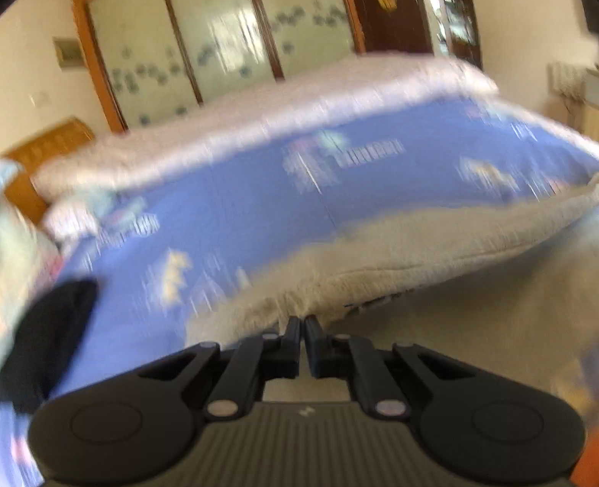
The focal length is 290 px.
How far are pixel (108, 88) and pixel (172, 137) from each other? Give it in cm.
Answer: 129.2
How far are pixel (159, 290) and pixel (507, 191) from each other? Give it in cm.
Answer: 59.5
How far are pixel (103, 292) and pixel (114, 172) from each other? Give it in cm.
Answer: 62.5
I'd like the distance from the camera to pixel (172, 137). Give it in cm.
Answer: 114.5
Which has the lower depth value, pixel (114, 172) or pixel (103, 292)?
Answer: pixel (103, 292)
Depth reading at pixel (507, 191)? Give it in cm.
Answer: 38.2
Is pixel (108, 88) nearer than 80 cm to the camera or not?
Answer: no
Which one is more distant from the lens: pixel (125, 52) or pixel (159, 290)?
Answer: pixel (125, 52)
